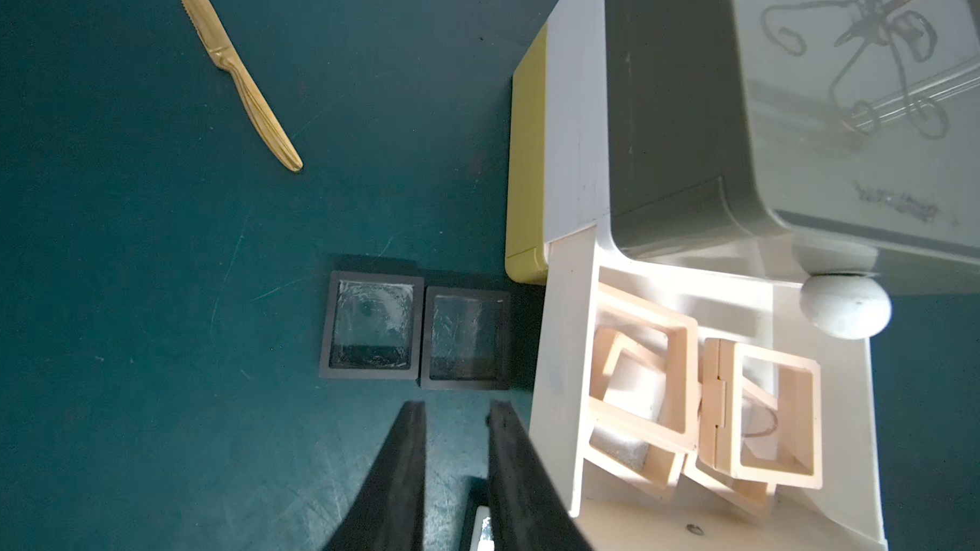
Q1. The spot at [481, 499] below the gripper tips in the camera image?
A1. yes

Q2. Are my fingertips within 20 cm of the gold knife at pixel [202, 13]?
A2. no

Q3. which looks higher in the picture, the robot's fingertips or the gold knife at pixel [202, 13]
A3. the gold knife at pixel [202, 13]

